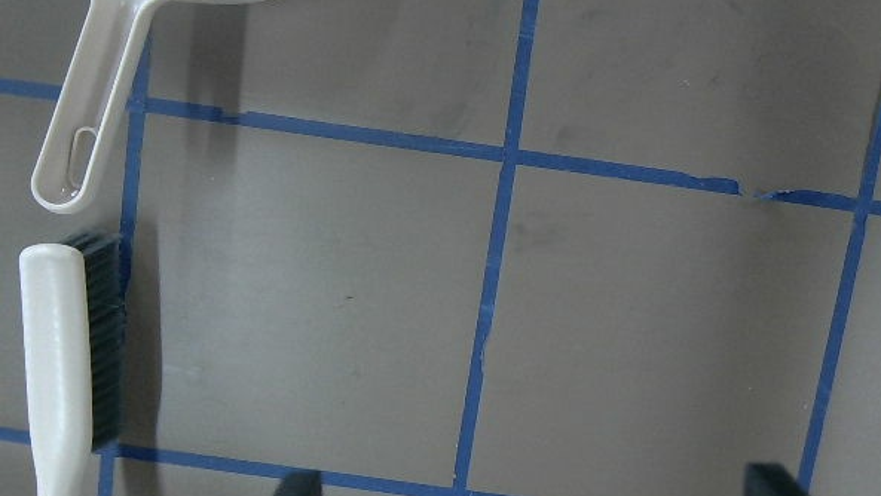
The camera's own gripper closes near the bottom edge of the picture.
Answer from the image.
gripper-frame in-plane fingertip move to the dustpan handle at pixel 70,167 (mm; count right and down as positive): -260, -74
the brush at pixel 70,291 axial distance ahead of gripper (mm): 248
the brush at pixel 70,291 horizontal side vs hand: left
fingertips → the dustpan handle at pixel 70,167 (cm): 38
